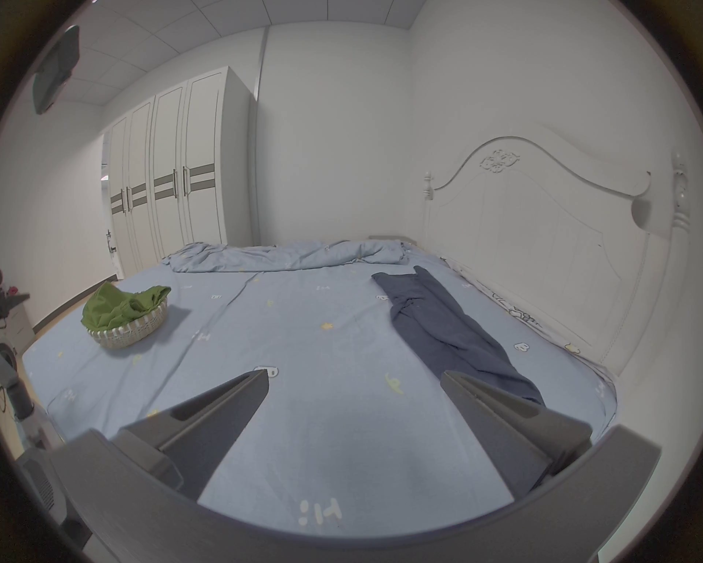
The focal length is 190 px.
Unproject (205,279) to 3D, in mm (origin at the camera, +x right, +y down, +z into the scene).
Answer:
(-670, -10, 740)

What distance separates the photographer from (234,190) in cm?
135.3

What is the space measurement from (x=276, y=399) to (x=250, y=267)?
0.75 m

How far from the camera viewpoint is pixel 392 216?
6.055ft

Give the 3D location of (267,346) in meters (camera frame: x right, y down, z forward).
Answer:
(-0.188, 0.145, 0.393)

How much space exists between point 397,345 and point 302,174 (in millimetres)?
1763

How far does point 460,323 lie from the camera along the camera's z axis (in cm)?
47.4

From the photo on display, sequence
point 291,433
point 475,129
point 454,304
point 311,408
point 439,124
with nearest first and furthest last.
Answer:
point 291,433, point 311,408, point 454,304, point 475,129, point 439,124

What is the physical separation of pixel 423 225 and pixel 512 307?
94.4 cm

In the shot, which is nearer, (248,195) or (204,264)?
(204,264)

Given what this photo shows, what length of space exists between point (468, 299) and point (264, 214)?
1846 mm

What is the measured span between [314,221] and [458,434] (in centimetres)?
186.2

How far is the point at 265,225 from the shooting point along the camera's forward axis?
1.77 metres

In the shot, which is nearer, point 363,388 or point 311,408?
point 311,408

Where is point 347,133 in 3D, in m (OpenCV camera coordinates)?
(-0.034, -1.379, 1.504)

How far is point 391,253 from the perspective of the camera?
1.02 metres

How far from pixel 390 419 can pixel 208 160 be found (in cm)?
178.3

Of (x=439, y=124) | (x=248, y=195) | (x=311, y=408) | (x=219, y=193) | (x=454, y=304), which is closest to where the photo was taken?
(x=311, y=408)

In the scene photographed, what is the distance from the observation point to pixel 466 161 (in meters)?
0.78

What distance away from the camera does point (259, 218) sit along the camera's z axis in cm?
173.5

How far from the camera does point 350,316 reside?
1.726 ft

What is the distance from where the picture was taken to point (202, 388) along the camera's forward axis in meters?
0.26

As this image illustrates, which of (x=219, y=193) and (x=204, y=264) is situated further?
(x=219, y=193)
